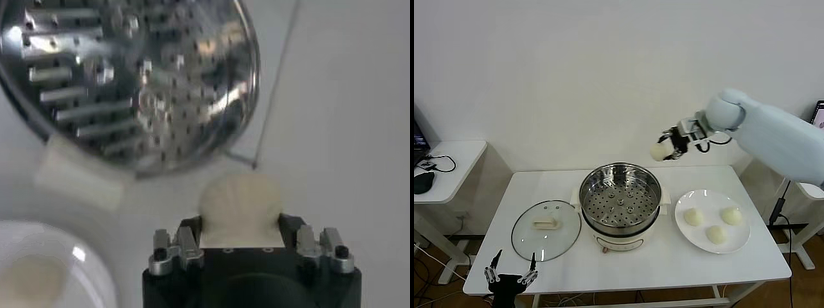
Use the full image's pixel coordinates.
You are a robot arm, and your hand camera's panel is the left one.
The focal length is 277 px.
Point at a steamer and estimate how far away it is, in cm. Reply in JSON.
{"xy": [127, 72], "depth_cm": 34.9}
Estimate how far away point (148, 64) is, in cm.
36.5
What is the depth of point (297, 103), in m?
0.621
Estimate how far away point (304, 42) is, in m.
0.699
